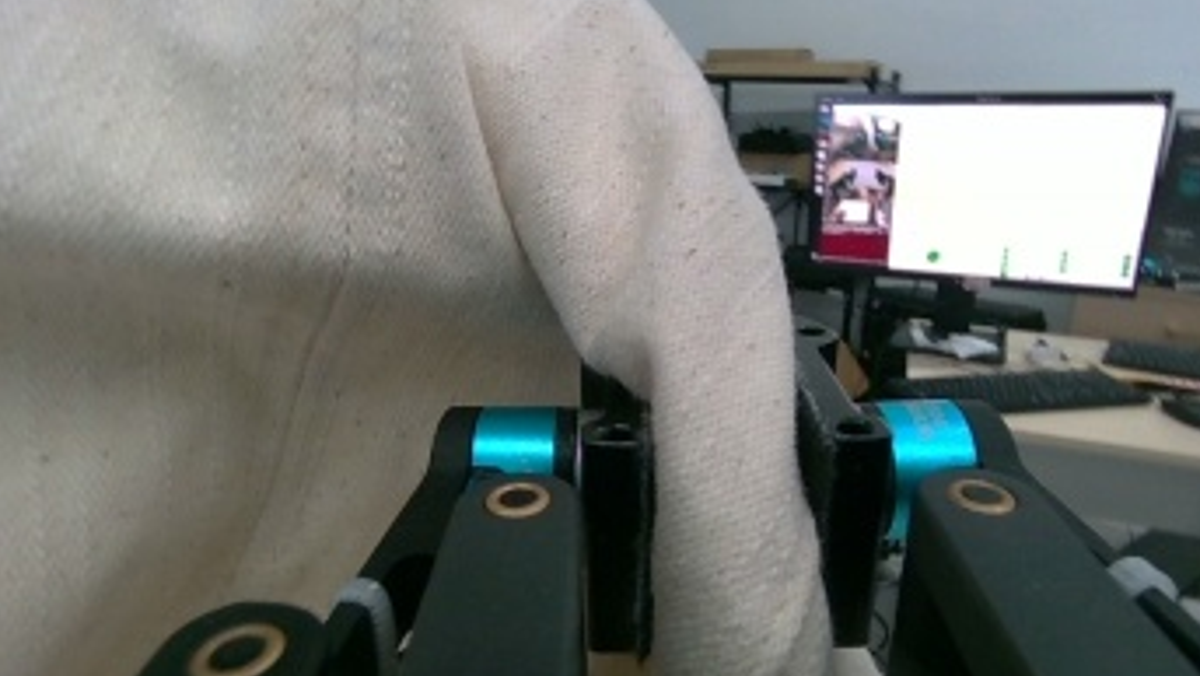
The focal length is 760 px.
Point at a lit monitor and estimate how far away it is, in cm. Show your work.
Location: (1002, 194)
Edge pixels: (991, 96), (991, 278)
Apparent size = 278 - 96 = 182 px
Physical size ≈ 34.1 cm
Depth = focal length * physical size / apparent size = 760 * 34.1 / 182 = 142.4 cm
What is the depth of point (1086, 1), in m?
2.454
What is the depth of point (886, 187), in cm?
152.2
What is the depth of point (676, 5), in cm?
300.3
